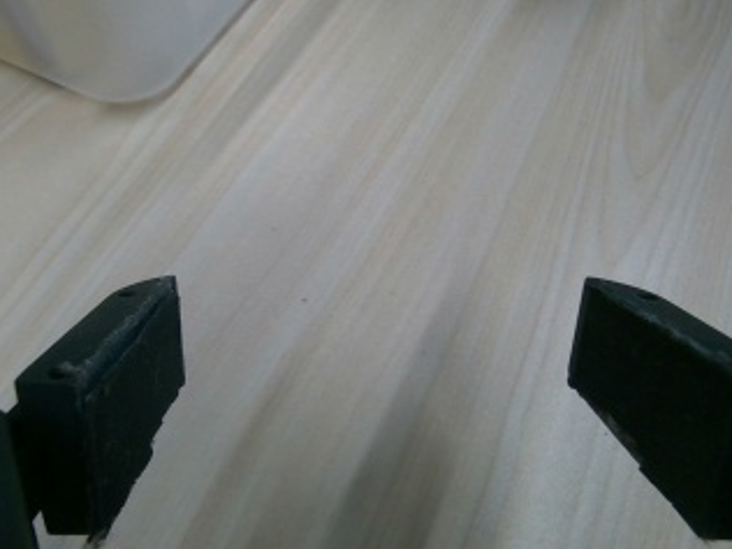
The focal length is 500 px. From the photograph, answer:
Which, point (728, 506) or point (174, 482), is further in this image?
point (174, 482)

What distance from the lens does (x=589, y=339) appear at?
3.68 inches

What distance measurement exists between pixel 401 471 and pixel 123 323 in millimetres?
85

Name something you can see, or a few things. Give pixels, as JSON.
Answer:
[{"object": "clear tub", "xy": [86, 49]}]

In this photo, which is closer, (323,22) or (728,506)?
(728,506)

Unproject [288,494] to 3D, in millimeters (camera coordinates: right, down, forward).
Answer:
(-20, 55, 125)

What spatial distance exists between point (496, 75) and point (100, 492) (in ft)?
0.625

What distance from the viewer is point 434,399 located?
5.50 inches

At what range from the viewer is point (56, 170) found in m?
0.157

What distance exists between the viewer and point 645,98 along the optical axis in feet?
0.655

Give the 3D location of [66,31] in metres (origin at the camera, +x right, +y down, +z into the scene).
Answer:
(-0.083, -0.068, 0.133)

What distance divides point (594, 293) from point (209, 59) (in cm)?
16.1

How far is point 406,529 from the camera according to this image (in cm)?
12.5

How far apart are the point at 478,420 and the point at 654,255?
8.3 cm

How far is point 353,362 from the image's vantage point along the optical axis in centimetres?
14.1

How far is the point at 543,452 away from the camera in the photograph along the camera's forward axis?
5.38 inches

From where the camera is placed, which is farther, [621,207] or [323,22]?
[323,22]

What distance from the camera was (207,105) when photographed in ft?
0.575
